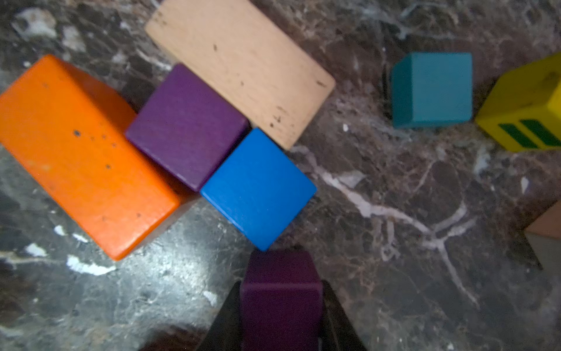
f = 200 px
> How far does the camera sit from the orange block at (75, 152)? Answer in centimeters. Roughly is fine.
6
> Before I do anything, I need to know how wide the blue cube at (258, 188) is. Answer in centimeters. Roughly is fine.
3
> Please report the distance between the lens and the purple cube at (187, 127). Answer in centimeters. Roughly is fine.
7
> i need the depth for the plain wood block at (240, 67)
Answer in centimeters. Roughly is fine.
7
